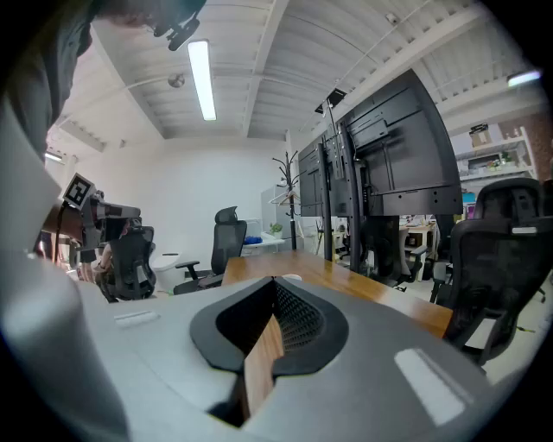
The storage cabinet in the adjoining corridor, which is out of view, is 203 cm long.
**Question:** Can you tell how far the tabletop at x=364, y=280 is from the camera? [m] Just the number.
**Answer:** 0.46

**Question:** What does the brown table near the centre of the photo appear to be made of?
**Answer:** Wood or wood-effect board

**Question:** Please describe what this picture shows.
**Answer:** The picture shows a wide-angle view of a white-walled office or workshop, with a grey and black gripper in the foreground, a brown table, black office chairs and large dark screens on a stand.

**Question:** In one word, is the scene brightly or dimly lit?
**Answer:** Brightly

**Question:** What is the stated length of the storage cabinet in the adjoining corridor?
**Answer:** 203 cm

